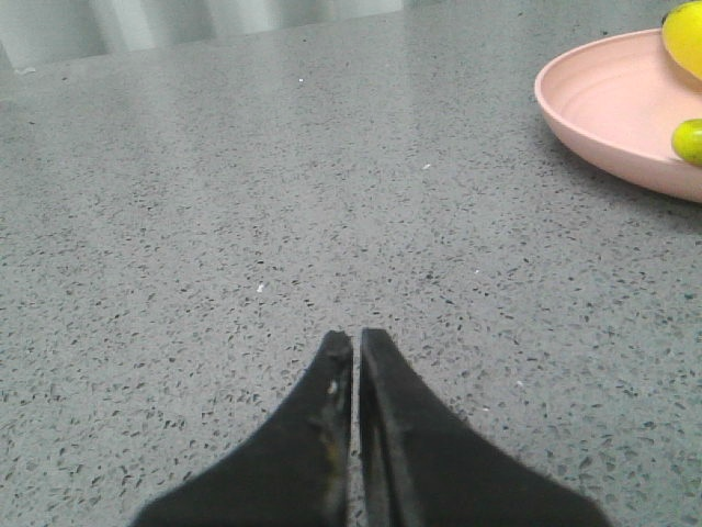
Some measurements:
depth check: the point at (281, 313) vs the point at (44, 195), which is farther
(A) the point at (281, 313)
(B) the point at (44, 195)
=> B
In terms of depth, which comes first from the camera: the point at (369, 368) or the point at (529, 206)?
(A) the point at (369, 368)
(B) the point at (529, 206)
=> A
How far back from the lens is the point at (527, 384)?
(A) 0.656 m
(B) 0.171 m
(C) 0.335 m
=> B
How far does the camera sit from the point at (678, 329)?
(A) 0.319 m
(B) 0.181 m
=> B
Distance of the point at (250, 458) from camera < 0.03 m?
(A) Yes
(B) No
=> B
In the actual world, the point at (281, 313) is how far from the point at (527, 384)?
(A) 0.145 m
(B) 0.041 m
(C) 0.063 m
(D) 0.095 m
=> D
